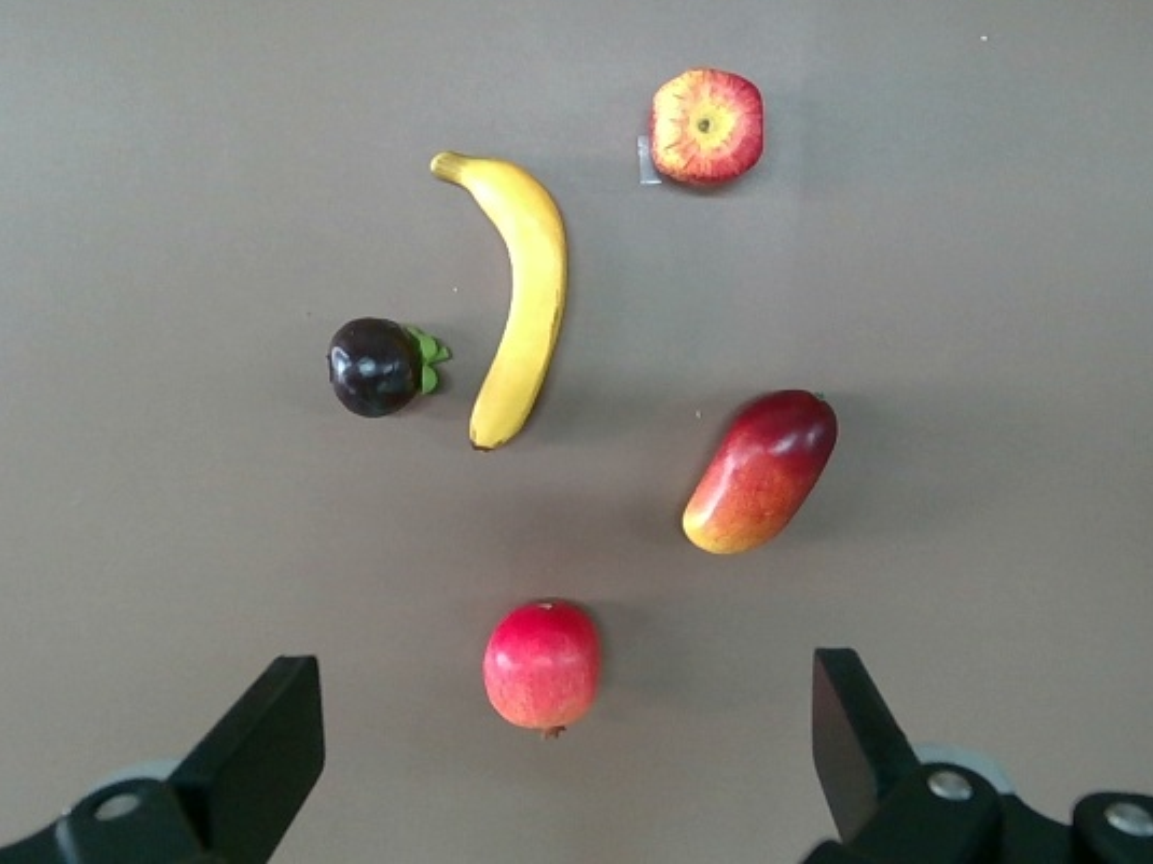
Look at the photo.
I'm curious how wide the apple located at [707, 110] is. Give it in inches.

about 2.4 in

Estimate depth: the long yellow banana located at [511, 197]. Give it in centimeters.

about 51.2 cm

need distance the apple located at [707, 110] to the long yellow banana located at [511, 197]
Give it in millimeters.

about 130 mm

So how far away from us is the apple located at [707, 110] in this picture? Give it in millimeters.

about 471 mm

